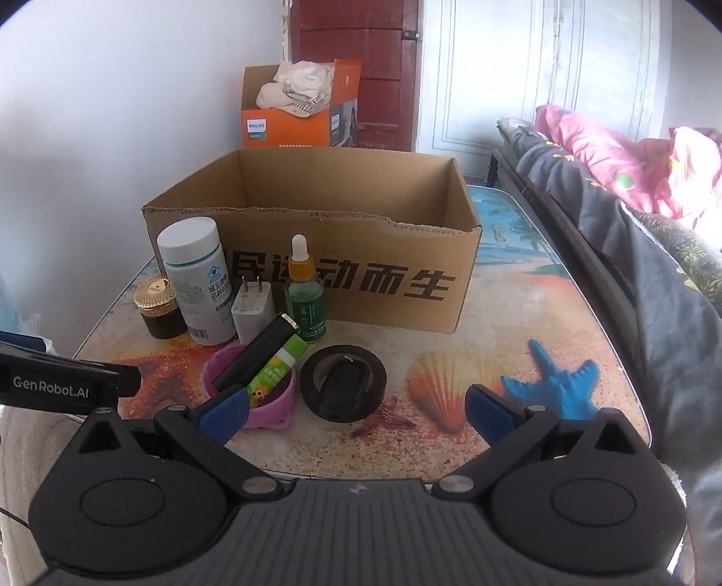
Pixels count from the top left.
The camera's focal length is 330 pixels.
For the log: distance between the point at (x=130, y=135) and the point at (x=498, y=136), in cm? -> 192.0 cm
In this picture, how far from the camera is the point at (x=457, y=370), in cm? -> 27.2 cm
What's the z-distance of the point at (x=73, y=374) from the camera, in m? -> 0.106 m
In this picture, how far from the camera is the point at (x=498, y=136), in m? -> 1.757 m
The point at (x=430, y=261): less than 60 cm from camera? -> Yes
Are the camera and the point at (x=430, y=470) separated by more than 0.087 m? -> Yes
